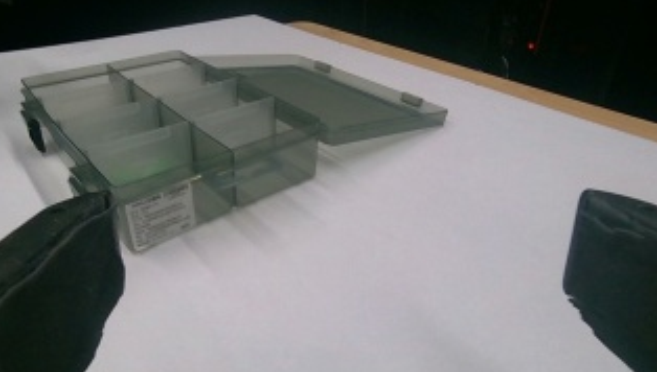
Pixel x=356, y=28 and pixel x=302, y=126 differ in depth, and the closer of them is pixel x=302, y=126.
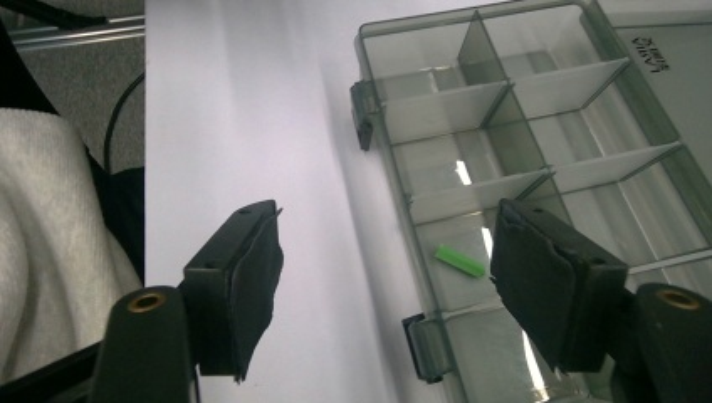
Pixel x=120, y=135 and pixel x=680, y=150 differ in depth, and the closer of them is pixel x=680, y=150.
